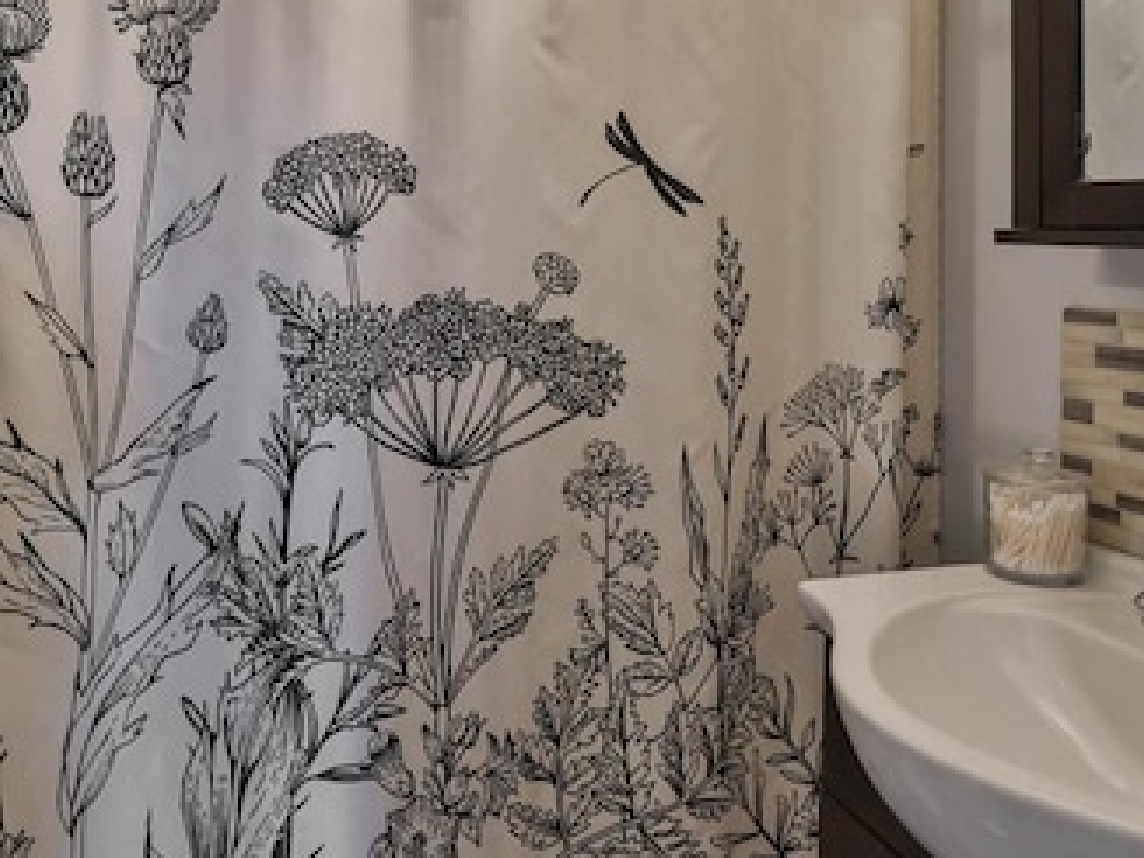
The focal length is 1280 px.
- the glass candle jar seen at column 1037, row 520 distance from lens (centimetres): 92.4
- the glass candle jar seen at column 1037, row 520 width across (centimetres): 7.2
